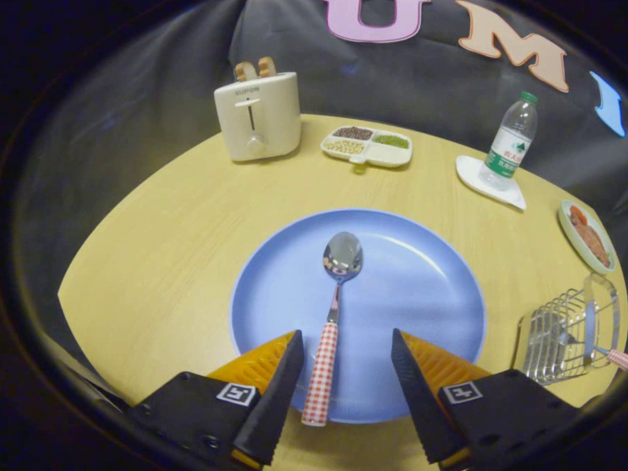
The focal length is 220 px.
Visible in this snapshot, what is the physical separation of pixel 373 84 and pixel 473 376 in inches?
26.46

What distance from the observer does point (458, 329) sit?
14.1cm

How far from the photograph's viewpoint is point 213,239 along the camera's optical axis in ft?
0.84

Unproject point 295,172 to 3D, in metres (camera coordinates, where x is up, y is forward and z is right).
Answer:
(0.112, 0.338, -0.031)

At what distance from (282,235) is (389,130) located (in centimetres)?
43.6

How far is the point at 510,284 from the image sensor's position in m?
0.17

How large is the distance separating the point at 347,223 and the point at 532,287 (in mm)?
243

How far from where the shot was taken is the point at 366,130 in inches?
16.41

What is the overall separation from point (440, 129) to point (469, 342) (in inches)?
23.33

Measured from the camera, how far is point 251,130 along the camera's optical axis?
1.032ft

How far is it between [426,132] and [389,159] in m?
0.31

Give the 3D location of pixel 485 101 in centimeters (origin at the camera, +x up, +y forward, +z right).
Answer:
(39.7, 33.1, 39.4)

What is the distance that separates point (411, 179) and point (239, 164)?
0.30 metres

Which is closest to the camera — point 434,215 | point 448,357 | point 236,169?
point 448,357

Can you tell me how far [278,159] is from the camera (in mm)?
374

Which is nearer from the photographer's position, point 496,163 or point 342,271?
point 342,271

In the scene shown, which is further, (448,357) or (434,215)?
(434,215)

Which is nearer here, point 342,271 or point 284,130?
point 342,271

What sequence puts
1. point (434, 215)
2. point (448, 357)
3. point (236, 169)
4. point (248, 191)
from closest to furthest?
point (448, 357) → point (434, 215) → point (248, 191) → point (236, 169)

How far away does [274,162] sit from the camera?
1.205 feet

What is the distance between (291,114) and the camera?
1.060 feet

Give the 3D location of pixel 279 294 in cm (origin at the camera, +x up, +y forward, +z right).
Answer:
(-5.8, 18.9, -3.1)

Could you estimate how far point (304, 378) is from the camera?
13.4cm
